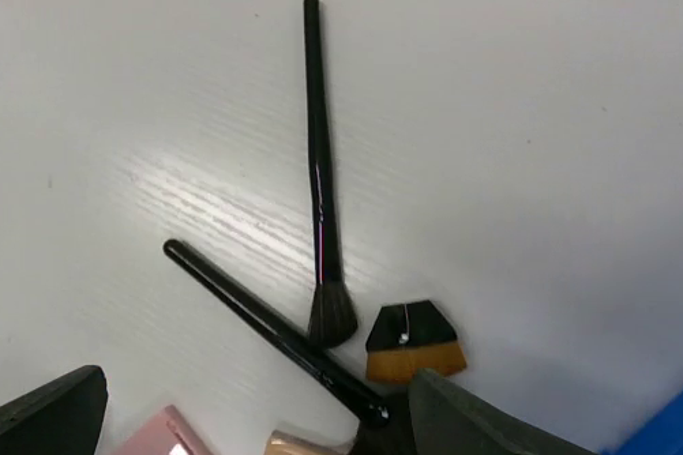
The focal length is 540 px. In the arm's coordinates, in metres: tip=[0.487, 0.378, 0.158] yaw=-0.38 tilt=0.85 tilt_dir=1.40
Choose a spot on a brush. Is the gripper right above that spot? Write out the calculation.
Brush: pixel (333, 327)
Where the gripper would land: (323, 336)
Gap right in the picture ≈ 0.004 m
Gap up in the picture ≈ 0.005 m
Picture right, in the arm's axes = (cos(yaw), sin(yaw)) = (cos(-0.38), sin(-0.38)) = (0.929, -0.371)
Picture up, in the arm's axes = (-sin(yaw), cos(yaw)) = (0.371, 0.929)
Move = gap right × picture right + gap up × picture up = 0.004 × (0.929, -0.371) + 0.005 × (0.371, 0.929) = (0.006, 0.003) m
Target = tip + move = (0.487, 0.378) + (0.006, 0.003) = (0.493, 0.381) m
Length of the move = √(0.006² + 0.003²) = 0.007 m
Lined up (within 0.02 m)? 0.007 < 0.02, so yes
